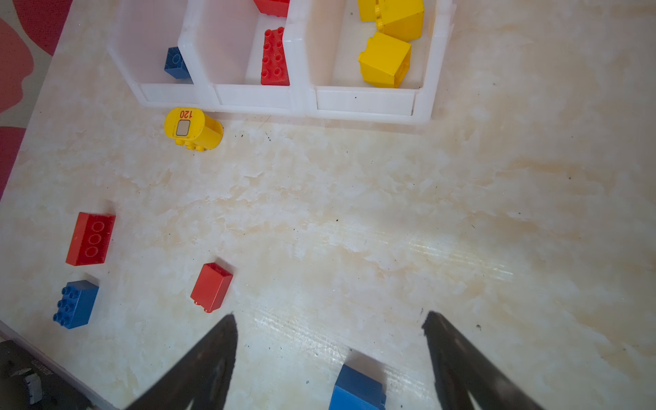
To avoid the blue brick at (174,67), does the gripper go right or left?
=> right
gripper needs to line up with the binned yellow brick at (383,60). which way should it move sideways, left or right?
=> right
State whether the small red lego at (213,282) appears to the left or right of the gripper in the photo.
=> left
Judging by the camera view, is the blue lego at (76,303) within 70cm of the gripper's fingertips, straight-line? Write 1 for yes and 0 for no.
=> 1
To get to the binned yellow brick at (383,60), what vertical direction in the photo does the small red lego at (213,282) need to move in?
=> up
